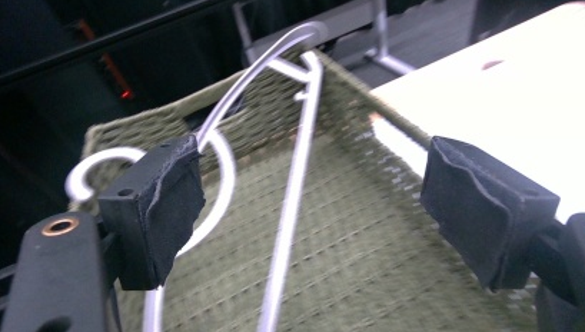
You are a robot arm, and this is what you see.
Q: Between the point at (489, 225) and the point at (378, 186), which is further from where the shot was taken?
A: the point at (378, 186)
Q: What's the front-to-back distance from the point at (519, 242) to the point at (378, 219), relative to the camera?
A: 0.225 metres
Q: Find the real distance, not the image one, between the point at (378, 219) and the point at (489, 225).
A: 0.226 metres
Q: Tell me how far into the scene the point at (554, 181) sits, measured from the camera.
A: 0.292 metres
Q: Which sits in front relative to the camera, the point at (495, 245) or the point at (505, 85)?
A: the point at (495, 245)
